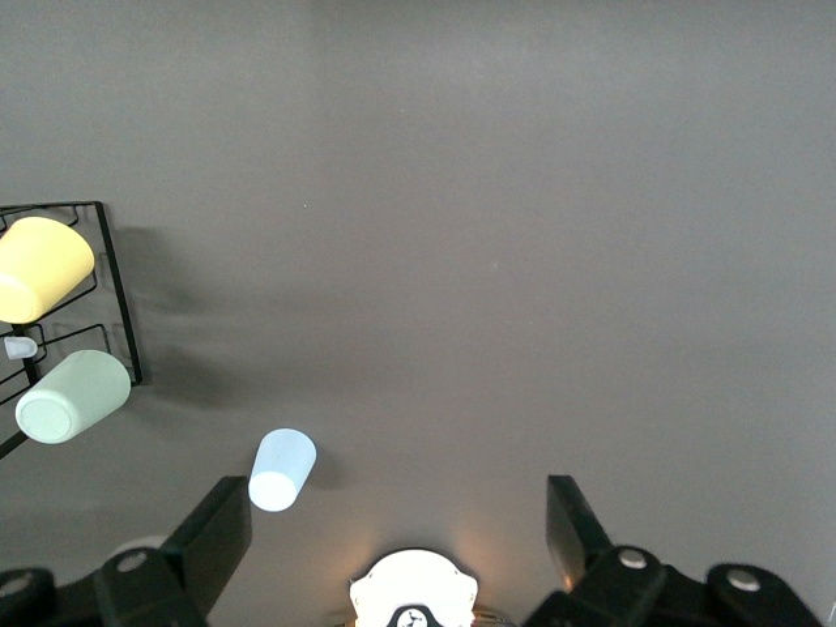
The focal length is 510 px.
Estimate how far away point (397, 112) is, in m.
0.54
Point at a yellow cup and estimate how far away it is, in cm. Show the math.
Pixel: (45, 257)
Edges: (47, 218), (47, 310)
Apparent size = 310 - 218 = 92 px
Real size ≈ 8.8 cm
Depth = focal length × real size / apparent size = 510 × 8.8 / 92 = 48.8 cm
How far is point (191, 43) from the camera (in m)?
0.52
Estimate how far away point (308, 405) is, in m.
0.66
